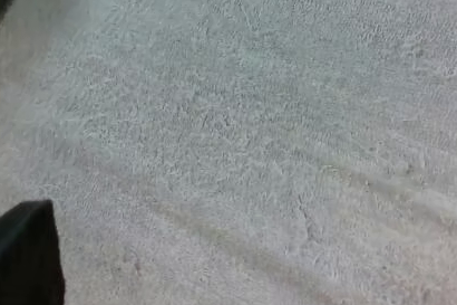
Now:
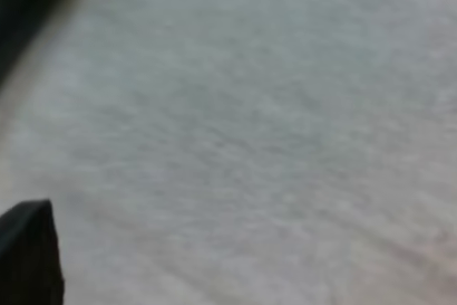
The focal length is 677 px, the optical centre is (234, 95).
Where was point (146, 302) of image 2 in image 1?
[133, 240]
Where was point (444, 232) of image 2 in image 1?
[410, 165]
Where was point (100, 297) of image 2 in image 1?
[89, 238]
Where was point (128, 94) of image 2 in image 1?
[110, 48]
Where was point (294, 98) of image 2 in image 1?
[270, 48]
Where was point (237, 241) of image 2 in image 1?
[219, 181]
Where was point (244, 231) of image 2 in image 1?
[225, 172]
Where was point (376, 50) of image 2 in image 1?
[346, 1]
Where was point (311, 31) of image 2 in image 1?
out of view
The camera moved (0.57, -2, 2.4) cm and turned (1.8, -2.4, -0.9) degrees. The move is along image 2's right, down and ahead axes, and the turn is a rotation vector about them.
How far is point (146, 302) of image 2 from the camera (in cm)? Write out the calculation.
Same point in image 1: (133, 240)
Lens distortion: small
Without the rotation = (133, 240) rotated by (-1.8, 2.4, 0.9) degrees = (159, 260)
Disparity in y = 260 - 302 = -42 px
Pixels from centre = 260 - 95 = 165 px
Depth = (focal length · move down - pixels from centre · move ahead) / disparity = (677 · (-2) - 165 · 2.4) / (-42) = (-1354 - 396) / (-42) = -1750 / (-42) = 41.7 cm
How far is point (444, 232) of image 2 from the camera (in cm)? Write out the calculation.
Same point in image 1: (410, 165)
Lens distortion: small
Without the rotation = (410, 165) rotated by (-1.8, 2.4, 0.9) degrees = (440, 191)
Disparity in y = 191 - 232 = -41 px
Pixels from centre = 191 - 95 = 96 px
Depth = (focal length · move down - pixels from centre · move ahead) / disparity = (677 · (-2) - 96 · 2.4) / (-41) = (-1354 - 230.4) / (-41) = -1584.4 / (-41) = 38.6 cm
